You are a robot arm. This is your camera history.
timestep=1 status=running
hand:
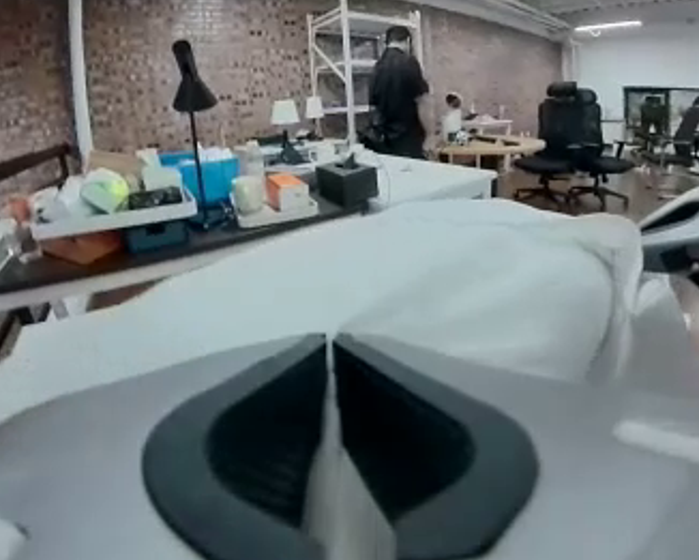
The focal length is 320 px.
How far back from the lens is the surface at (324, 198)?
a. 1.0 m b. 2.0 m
a. 1.0 m
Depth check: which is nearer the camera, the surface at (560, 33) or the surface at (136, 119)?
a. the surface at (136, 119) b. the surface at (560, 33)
a. the surface at (136, 119)
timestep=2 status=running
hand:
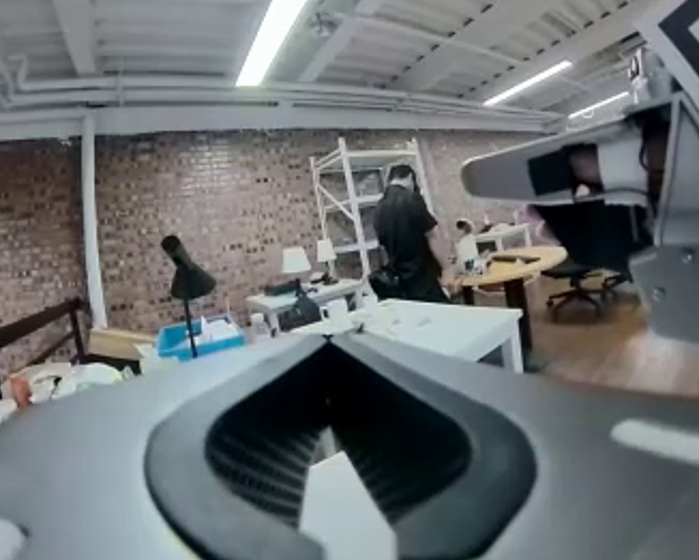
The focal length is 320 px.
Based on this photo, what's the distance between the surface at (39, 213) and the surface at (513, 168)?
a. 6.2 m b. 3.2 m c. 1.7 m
b. 3.2 m
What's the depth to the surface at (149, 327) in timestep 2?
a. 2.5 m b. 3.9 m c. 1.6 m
a. 2.5 m
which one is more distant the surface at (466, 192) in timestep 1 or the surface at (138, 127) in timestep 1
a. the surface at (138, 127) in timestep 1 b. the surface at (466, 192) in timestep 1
a. the surface at (138, 127) in timestep 1
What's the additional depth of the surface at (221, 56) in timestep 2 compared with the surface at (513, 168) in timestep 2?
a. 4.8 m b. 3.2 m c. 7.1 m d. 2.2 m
d. 2.2 m
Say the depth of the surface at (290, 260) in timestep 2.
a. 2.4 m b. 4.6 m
a. 2.4 m
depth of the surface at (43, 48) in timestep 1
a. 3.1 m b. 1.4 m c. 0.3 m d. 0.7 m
b. 1.4 m
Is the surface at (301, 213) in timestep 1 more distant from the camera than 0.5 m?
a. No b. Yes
b. Yes
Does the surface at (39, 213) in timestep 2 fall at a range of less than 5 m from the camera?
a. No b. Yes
b. Yes
